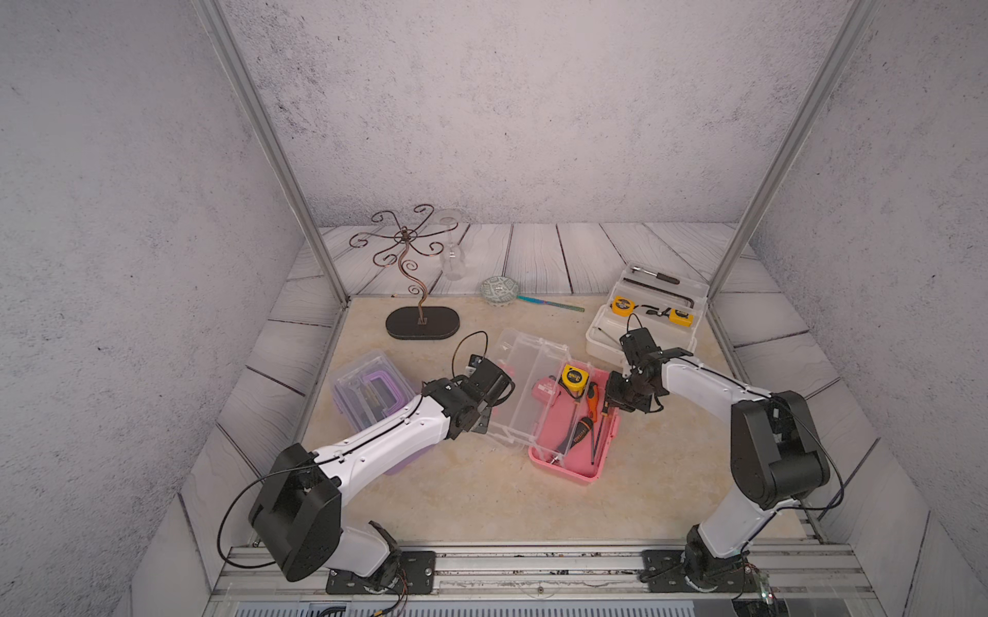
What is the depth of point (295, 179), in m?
0.960
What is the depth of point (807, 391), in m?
0.869
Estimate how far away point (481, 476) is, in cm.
87.5
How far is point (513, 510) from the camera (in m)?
0.828
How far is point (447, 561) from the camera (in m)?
0.769
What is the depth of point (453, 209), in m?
1.044
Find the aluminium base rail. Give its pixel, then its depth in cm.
(828, 579), 73.4 cm
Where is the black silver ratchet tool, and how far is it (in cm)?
(634, 268), 113.8 cm
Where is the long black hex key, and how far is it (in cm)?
(691, 301), 106.2 cm
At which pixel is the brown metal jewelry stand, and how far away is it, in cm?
(422, 322), 114.4 cm
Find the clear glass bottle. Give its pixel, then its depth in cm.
(453, 260), 107.0 cm
